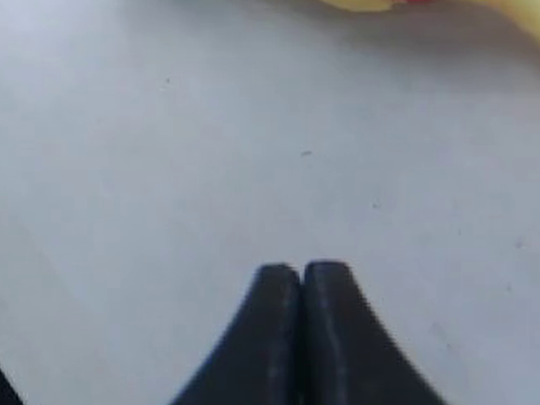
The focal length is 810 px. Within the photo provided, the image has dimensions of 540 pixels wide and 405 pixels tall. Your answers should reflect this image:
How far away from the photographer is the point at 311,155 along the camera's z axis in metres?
0.364

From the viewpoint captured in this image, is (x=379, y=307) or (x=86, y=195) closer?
(x=379, y=307)

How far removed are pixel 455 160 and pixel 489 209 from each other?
2.6 cm

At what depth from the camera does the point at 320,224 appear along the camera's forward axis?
35.8 cm

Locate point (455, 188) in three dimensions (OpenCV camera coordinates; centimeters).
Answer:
(8.0, -0.6, 34.8)

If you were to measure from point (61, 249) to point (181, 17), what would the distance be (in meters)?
0.123

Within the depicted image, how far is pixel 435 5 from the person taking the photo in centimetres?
36.5

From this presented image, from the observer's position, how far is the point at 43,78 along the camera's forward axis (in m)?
0.400

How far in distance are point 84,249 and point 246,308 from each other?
0.943 feet

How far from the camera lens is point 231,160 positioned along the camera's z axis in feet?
1.219

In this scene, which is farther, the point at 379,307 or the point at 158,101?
the point at 158,101

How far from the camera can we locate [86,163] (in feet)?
1.268

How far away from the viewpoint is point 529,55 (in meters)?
0.352

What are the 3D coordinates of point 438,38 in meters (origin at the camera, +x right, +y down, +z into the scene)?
(0.077, -0.074, 0.362)

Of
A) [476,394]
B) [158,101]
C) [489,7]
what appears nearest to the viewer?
[476,394]

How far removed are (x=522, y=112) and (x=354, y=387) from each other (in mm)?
288

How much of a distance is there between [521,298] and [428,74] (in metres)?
0.104

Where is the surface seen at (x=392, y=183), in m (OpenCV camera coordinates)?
(0.054, -0.008, 0.354)

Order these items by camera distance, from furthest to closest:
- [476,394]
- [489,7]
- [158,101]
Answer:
[158,101] → [489,7] → [476,394]

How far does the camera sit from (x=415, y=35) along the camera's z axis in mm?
364

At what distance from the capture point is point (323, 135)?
1.196 feet

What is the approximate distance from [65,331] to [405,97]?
18.4cm

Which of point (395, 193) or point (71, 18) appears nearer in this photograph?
point (395, 193)
